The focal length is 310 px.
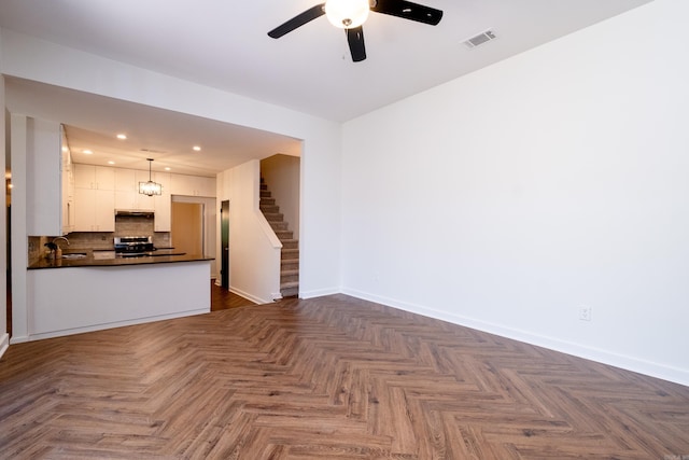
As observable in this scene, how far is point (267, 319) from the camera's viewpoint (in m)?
3.97

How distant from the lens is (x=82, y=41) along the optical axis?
2959mm

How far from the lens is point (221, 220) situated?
25.3 ft

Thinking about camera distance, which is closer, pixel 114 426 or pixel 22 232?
pixel 114 426

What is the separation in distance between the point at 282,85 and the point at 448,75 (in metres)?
2.04

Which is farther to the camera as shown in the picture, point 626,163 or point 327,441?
point 626,163

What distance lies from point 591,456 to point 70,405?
3169mm

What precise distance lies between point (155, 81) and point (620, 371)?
5428mm

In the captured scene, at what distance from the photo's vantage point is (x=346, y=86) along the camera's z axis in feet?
13.0

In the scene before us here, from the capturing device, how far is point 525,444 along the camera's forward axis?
1.74 meters

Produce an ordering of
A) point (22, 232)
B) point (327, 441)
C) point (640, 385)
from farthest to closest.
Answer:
point (22, 232), point (640, 385), point (327, 441)

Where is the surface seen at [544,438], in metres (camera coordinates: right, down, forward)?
(1.15, 1.20, 1.78)

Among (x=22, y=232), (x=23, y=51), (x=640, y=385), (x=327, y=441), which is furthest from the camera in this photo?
(x=22, y=232)

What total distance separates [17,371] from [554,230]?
16.2 feet

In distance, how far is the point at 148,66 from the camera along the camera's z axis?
343 cm

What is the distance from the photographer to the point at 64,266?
3.71 m

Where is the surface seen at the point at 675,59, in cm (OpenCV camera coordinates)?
(258, -133, 242)

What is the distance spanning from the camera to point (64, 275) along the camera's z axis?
372cm

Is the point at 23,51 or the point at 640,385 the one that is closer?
the point at 640,385

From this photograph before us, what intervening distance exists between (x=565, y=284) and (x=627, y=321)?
504mm

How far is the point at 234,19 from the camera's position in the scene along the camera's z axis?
8.68 ft

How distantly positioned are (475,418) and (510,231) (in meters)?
2.05

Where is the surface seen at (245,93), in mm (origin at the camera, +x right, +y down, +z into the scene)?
(-1318, -1830, 4141)
